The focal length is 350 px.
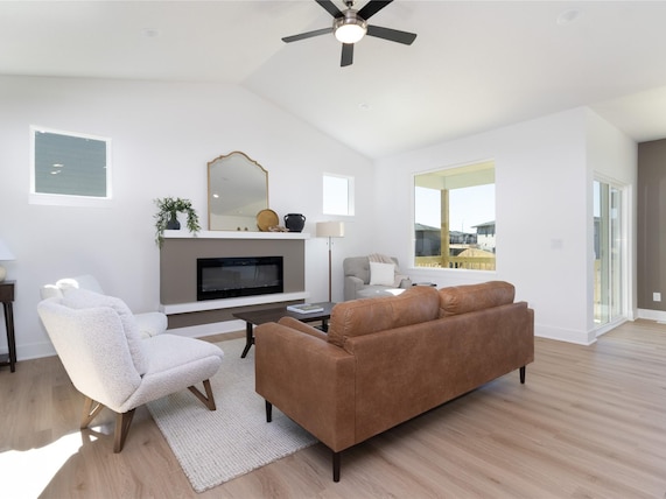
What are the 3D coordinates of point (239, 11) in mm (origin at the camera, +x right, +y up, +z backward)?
(-835, 2118, -3049)

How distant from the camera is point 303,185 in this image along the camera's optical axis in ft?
18.5

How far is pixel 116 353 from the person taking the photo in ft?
5.84

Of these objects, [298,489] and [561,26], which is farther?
[561,26]

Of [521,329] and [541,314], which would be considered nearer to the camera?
[521,329]

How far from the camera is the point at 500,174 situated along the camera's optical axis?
495cm

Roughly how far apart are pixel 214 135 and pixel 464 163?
12.1 feet

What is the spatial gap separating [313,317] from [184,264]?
76.8 inches

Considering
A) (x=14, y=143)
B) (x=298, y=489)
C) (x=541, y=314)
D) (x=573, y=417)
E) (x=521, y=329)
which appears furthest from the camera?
(x=541, y=314)

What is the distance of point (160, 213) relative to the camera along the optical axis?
4196mm

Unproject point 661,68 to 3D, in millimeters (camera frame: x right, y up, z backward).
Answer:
(3166, 1753, -3512)

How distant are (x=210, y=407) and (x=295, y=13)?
3.49m

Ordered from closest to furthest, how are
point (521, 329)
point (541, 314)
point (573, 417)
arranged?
point (573, 417), point (521, 329), point (541, 314)

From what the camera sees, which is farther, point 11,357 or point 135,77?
point 135,77

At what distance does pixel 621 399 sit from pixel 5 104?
610 cm

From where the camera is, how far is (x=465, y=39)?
3.40 m

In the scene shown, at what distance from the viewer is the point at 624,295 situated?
5.47 m

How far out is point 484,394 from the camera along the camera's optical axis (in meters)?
2.78

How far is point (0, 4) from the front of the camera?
2234 millimetres

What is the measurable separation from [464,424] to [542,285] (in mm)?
2960

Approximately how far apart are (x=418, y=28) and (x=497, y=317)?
275 centimetres

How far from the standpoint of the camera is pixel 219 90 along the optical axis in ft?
15.7

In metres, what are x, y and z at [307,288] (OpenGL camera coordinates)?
(-0.43, -0.64, -5.65)
